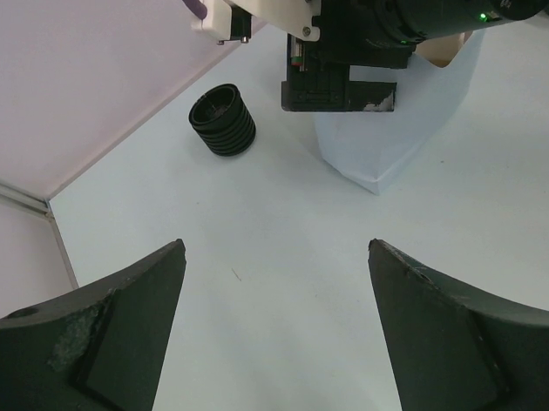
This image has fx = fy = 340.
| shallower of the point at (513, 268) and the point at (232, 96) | point at (513, 268) |
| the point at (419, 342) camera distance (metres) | 0.095 |
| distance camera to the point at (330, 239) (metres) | 0.480 |
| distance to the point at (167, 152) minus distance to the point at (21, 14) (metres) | 0.149 |
